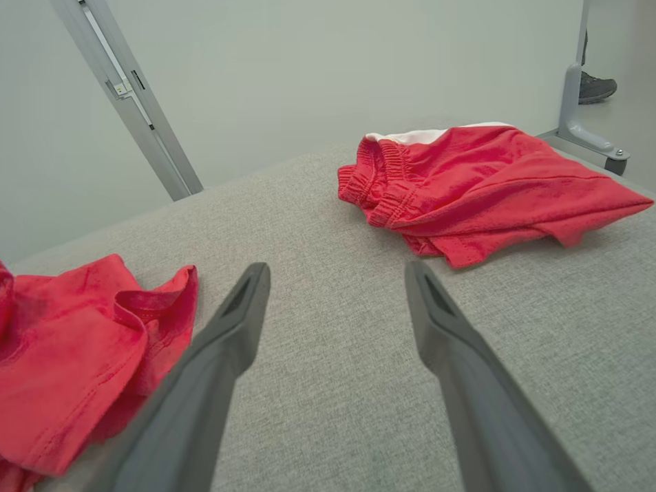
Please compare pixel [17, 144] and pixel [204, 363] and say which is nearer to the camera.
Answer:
pixel [204, 363]
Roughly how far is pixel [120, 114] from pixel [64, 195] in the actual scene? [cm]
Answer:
21.3 cm
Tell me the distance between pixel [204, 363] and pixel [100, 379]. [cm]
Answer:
14.6 cm
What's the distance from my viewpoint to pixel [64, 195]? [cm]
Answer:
67.5 cm
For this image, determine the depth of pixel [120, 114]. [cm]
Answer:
63.2 cm
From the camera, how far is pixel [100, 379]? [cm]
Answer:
17.2 cm
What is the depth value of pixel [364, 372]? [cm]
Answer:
18.1 cm
